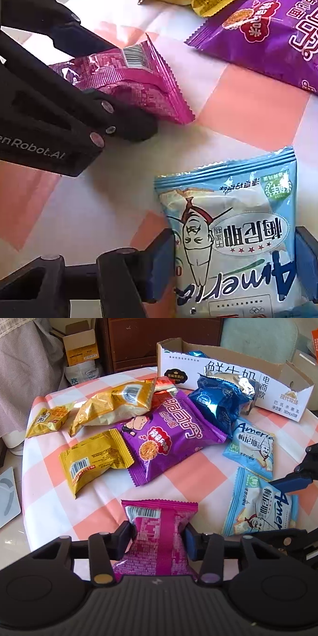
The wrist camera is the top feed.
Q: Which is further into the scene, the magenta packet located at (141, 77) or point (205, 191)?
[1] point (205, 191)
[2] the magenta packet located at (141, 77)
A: [2] the magenta packet located at (141, 77)
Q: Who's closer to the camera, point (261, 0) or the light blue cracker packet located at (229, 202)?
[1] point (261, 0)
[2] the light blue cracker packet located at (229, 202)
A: [2] the light blue cracker packet located at (229, 202)
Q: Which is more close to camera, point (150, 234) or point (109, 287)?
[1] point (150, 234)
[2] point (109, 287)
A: [2] point (109, 287)
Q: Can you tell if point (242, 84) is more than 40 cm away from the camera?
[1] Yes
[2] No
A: [2] No
